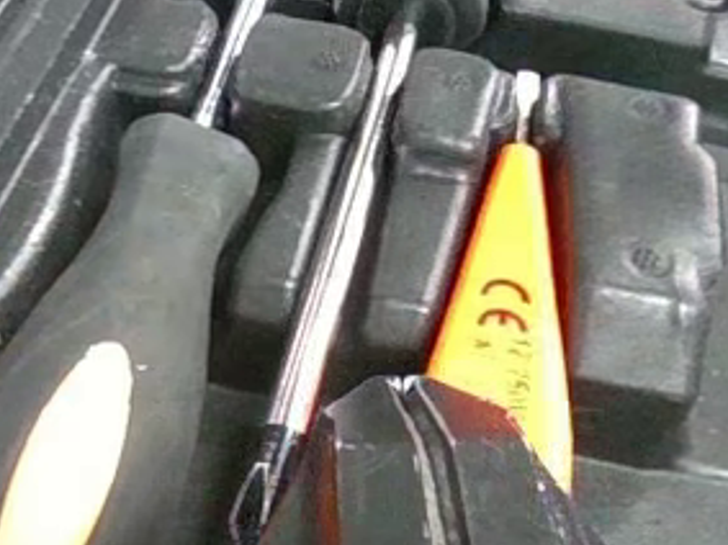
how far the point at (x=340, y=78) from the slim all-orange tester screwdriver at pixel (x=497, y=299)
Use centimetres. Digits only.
3.9
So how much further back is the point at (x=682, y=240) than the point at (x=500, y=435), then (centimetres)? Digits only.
3.8
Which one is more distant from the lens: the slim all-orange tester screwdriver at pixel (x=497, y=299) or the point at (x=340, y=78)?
point at (x=340, y=78)
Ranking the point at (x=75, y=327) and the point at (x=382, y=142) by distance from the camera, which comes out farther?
point at (x=382, y=142)
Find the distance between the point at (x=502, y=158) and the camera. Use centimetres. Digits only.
13.3
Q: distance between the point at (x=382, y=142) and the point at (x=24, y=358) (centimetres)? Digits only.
5.6
